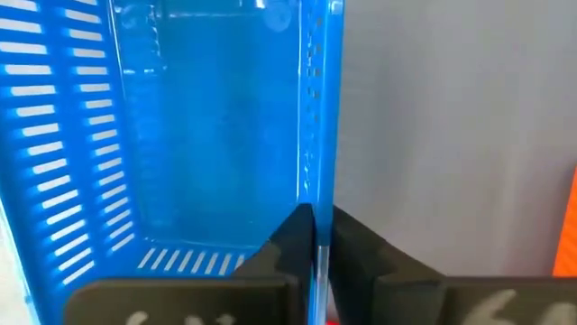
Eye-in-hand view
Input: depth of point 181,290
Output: Around 3.4cm.
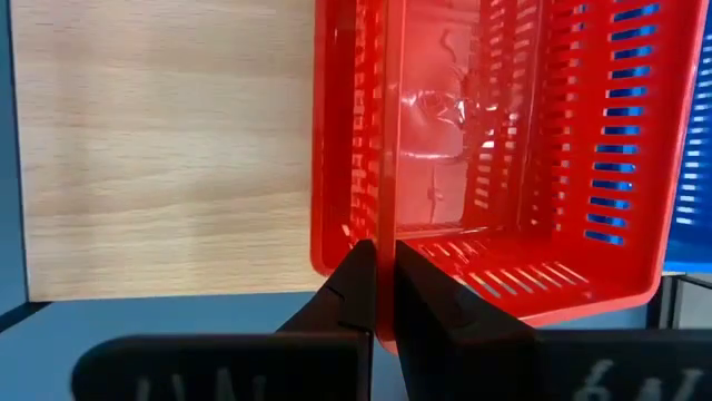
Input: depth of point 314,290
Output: Around 21.4cm.
